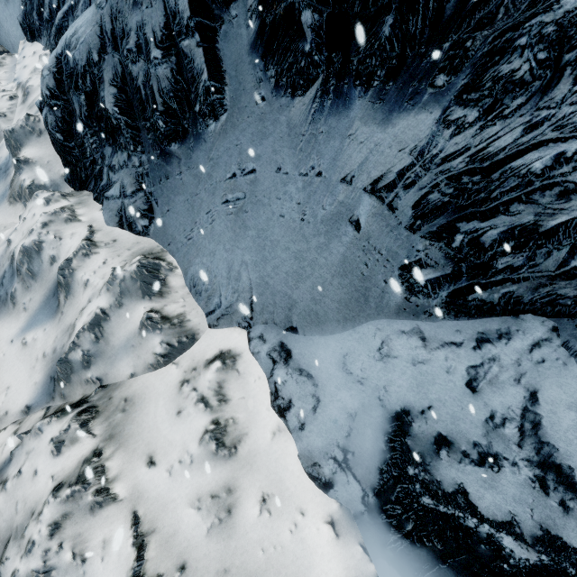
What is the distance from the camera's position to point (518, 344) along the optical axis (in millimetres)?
2922

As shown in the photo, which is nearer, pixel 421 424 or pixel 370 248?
pixel 421 424

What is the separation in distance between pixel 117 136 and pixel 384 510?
7.28 m

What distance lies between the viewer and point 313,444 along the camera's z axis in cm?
341

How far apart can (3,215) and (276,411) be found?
8367mm

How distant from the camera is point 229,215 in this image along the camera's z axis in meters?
4.63

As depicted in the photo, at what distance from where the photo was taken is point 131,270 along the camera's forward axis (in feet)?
14.4

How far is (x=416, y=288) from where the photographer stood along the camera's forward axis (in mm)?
3332

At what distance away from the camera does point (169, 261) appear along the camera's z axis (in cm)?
490

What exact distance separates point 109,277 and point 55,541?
3.15 meters

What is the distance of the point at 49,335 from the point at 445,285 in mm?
6105

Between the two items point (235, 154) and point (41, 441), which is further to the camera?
point (235, 154)

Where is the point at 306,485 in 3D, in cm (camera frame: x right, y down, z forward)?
(20, 224, 327)

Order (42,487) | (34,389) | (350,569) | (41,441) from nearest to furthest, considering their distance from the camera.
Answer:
(350,569)
(42,487)
(41,441)
(34,389)

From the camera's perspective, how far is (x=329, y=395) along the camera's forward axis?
11.7 ft

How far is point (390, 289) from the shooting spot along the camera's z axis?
3.54 meters

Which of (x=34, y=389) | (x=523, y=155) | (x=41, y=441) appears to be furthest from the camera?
(x=34, y=389)

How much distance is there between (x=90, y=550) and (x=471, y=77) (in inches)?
247

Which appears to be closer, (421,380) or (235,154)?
(421,380)

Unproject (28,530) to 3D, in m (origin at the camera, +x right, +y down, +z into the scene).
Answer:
(-2.75, 2.55, 3.04)

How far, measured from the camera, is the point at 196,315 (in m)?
4.52

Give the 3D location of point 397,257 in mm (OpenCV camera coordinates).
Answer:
(1303, -373, 3459)

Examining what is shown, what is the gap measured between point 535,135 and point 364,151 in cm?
172
